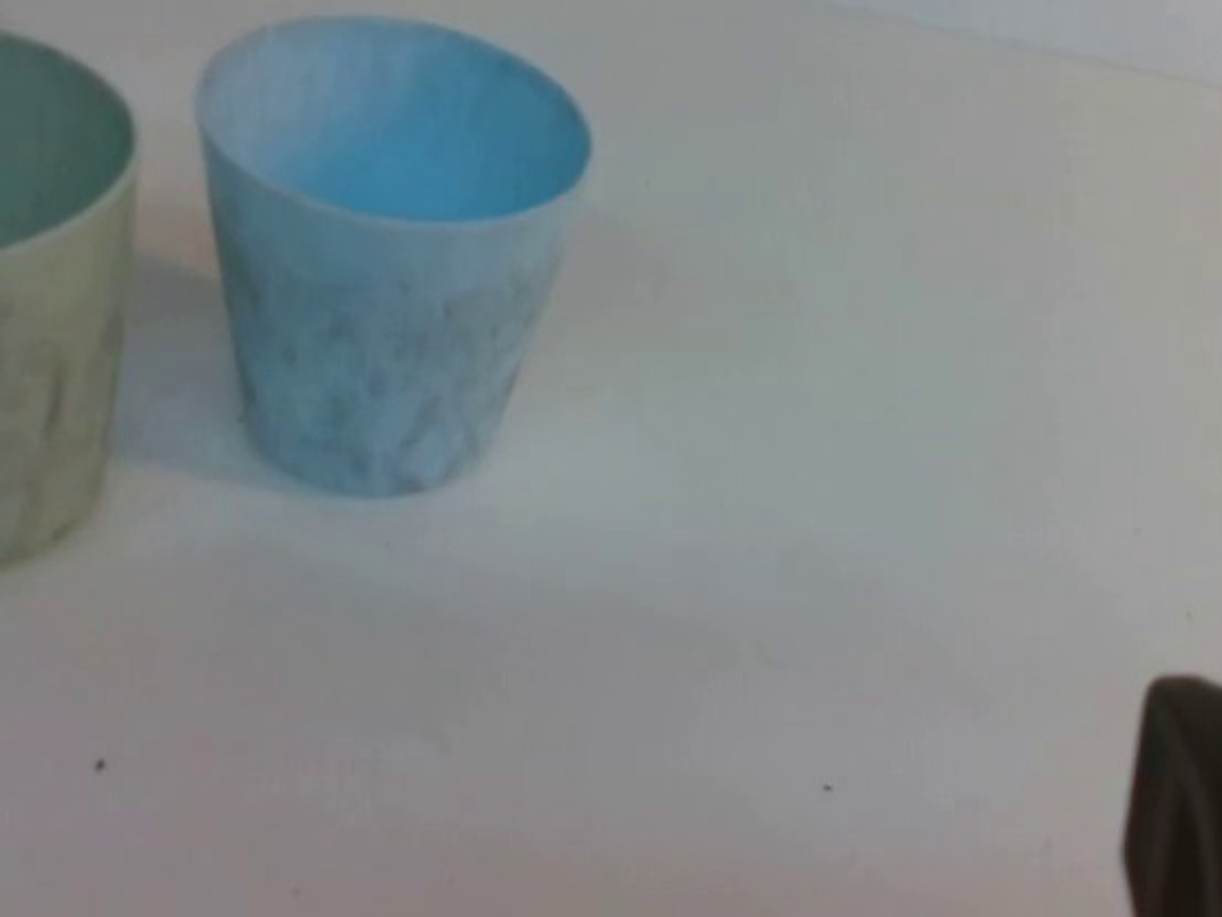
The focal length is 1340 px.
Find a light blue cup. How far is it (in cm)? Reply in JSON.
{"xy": [392, 248], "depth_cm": 23.8}
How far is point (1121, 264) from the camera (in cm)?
43.9
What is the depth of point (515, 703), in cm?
27.0
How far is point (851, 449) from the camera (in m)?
0.346
